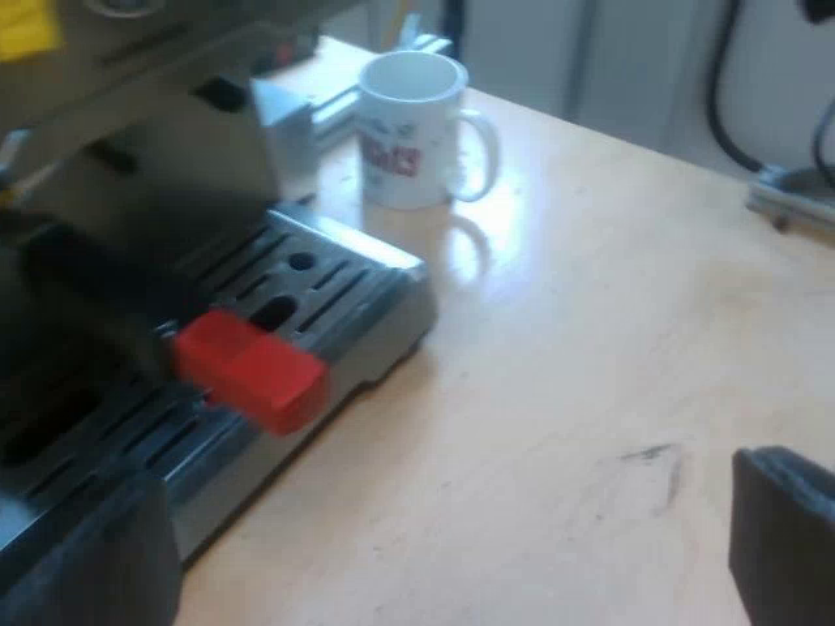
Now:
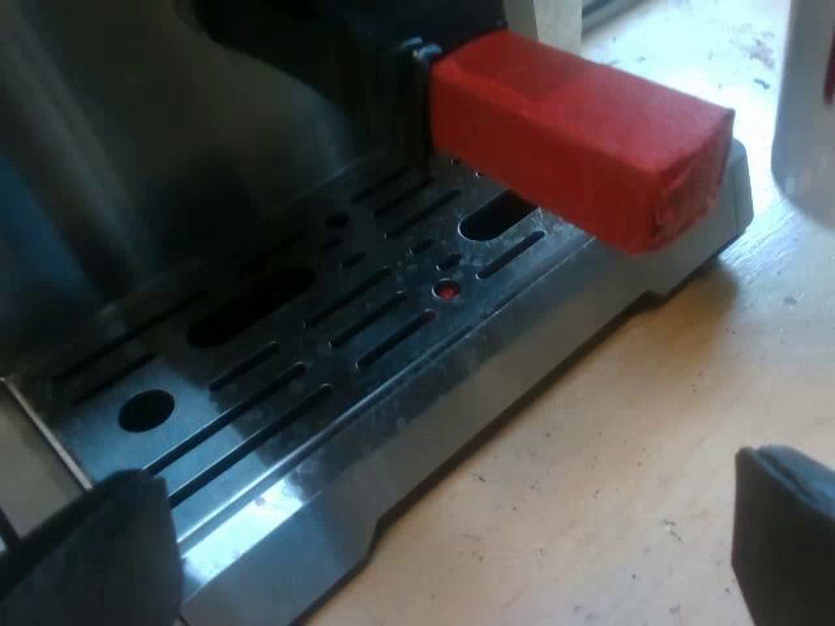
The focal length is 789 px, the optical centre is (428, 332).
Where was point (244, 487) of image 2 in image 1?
hidden
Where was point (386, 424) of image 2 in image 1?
[167, 509]
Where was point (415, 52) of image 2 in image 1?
[162, 335]
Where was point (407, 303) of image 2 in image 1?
[178, 413]
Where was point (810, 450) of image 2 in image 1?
[471, 486]
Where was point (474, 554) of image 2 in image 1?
[240, 593]
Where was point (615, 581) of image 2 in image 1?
[340, 596]
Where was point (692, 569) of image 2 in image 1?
[391, 580]
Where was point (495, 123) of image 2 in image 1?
[208, 372]
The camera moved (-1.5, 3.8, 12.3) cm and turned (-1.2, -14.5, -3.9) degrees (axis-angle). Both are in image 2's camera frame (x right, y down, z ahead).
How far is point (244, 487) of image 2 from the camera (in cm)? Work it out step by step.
In image 1: hidden, so can't triangulate
Depth by eye ≈ 24.5 cm
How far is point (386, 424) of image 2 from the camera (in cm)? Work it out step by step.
In image 1: (167, 509)
Lens distortion: small
Corrected for the turn = (167, 509) rotated by (1.2, 14.5, 3.9) degrees = (366, 473)
Shift in y = 473 - 424 = 49 px
Pixels from centre = 473 - 332 = 141 px
Depth = (focal length × move down - pixels from centre × move ahead) / shift = (789 × 3.8 - 141 × 12.3) / 49 = (2998.2 - 1734.3) / 49 = 1263.9 / 49 = 25.8 cm
